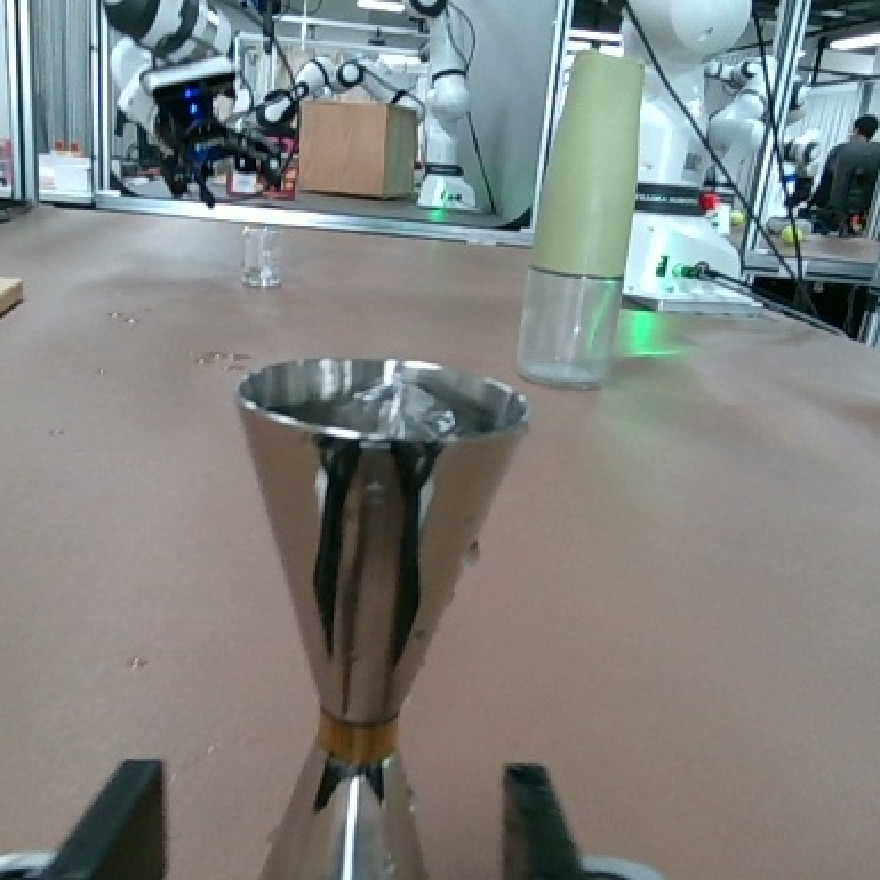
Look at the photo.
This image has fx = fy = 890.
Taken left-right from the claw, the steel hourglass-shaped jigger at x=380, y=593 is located 0.9 cm right.
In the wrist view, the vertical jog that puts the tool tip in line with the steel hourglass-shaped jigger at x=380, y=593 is 4.7 cm up.
